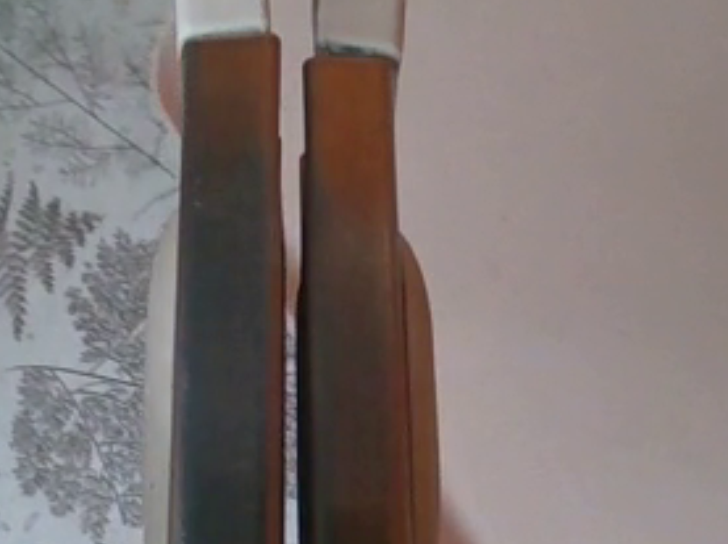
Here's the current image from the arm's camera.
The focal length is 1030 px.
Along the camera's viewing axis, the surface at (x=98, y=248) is 36.1 centimeters out.
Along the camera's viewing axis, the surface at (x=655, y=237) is 28.2 centimeters out.
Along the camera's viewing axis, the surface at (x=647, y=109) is 29.5 centimeters out.
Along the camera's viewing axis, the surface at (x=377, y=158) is 8.4 centimeters out.
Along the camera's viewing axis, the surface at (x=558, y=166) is 30.0 centimeters out.
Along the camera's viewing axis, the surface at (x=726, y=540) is 25.2 centimeters out.
